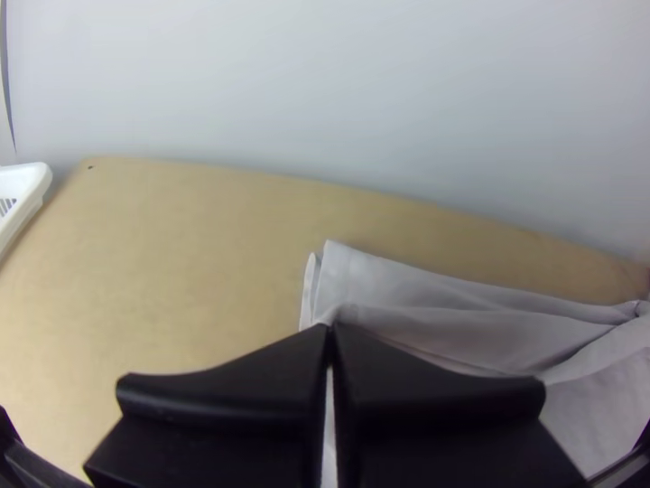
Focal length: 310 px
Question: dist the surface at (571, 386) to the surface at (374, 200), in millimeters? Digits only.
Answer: 289

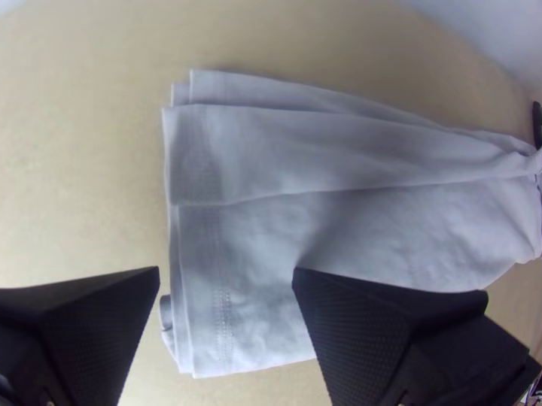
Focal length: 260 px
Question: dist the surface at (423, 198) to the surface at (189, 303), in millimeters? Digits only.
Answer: 152

